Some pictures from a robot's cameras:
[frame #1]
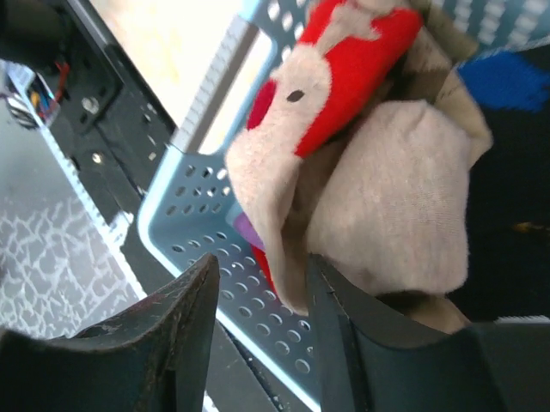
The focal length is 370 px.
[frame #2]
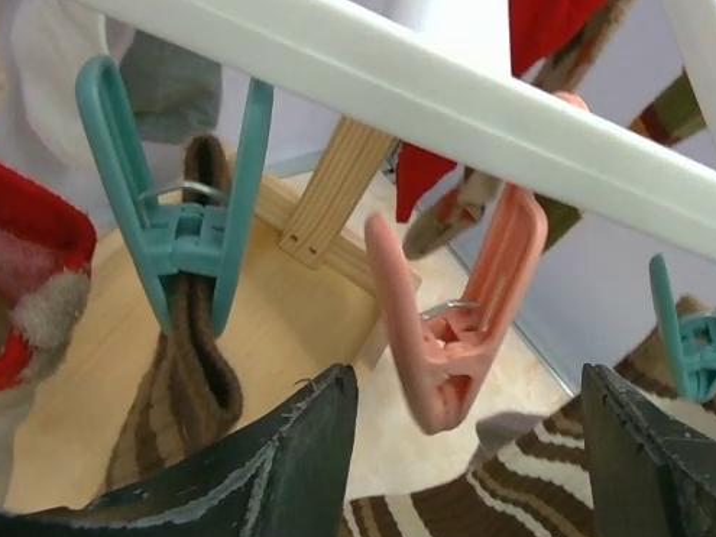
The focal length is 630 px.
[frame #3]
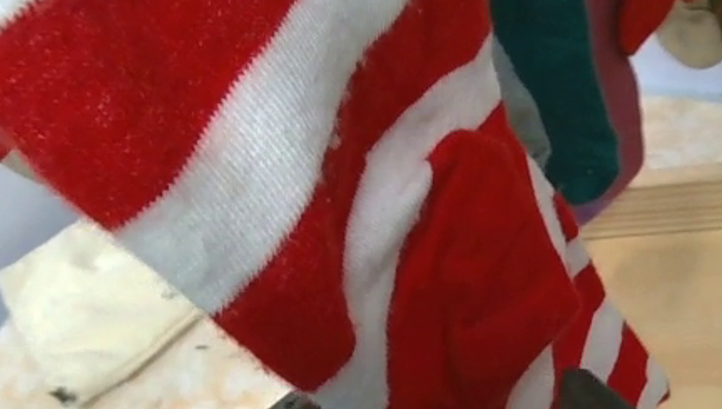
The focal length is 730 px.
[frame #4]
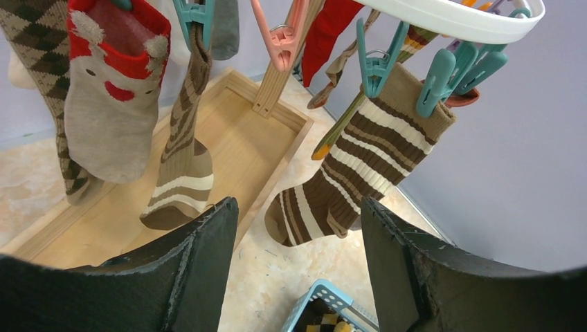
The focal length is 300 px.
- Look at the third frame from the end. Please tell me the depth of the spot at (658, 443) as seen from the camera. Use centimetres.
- 8.7 cm.
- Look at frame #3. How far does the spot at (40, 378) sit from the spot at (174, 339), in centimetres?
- 11.5 cm.
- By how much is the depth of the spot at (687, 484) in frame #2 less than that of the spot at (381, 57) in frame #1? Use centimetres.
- 6.3 cm.
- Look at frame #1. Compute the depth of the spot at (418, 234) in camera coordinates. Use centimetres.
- 12.3 cm.
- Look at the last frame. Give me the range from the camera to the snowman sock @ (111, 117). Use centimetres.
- 26.2 cm.
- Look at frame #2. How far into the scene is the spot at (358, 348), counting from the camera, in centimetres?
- 61.1 cm.
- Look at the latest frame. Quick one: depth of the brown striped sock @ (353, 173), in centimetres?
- 30.2 cm.
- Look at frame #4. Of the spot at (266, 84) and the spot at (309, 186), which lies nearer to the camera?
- The spot at (309, 186).
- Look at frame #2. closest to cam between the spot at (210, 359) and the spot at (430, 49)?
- The spot at (430, 49).
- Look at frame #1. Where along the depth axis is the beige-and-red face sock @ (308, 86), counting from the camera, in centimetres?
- 13.8 cm.
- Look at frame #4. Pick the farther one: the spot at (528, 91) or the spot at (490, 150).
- The spot at (490, 150).
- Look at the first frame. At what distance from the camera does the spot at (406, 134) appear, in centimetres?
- 12.8 cm.
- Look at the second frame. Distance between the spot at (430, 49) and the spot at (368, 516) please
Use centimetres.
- 30.9 cm.
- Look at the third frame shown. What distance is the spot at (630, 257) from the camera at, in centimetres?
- 47.0 cm.
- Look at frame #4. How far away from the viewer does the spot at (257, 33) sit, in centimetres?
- 68.1 cm.
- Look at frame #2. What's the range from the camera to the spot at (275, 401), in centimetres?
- 54.9 cm.
